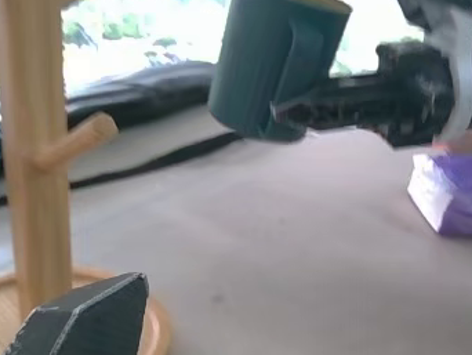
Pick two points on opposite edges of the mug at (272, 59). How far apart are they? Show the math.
Physical size ~ 6.8 cm
Endpoints: (222, 42), (324, 78)
Size in pixels = sqrt((324 - 222)**2 + (78 - 42)**2) = 108 px
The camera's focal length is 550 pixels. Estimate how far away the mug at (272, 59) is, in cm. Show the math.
Depth = focal length * physical size / size in pixels = 550 * 6.8 / 108 = 34.6 cm
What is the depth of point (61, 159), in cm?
21.6
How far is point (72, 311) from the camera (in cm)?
7.3
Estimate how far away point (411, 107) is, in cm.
33.0
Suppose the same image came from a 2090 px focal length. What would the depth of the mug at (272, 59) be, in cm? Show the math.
Depth = focal length * physical size / size in pixels = 2090 * 6.8 / 108 = 131.6 cm
